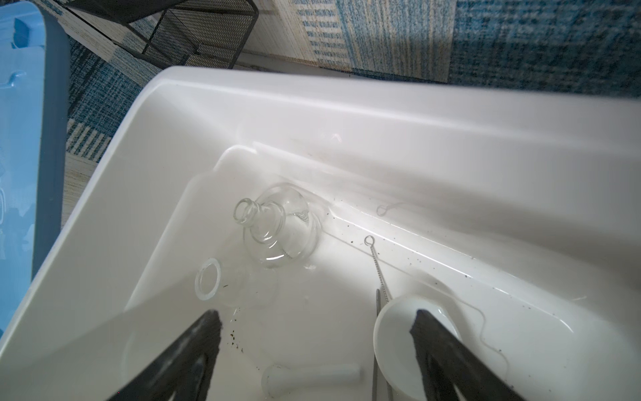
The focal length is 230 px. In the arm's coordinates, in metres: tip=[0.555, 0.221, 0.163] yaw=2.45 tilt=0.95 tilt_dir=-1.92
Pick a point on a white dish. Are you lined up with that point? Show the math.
White dish: at (395, 350)
Spot straight below the gripper: (376, 312)
Error right in the image ~ 0.016 m
Error up in the image ~ -0.023 m
Image right, in the arm's axes = (cos(yaw), sin(yaw)) = (cos(2.45), sin(2.45)) = (-0.770, 0.638)
Image up, in the arm's axes = (-sin(yaw), cos(yaw)) = (-0.638, -0.770)
Move = error right * image right + error up * image up = 0.016 * (-0.770, 0.638) + (-0.023) * (-0.638, -0.770) = (0.002, 0.028) m
Target = tip + move = (0.555, 0.221) + (0.002, 0.028) = (0.557, 0.249) m
Length of the move = sqrt(0.002**2 + 0.028**2) = 0.028 m
Lined up (within 0.02 m)? 0.028 >= 0.02, so no
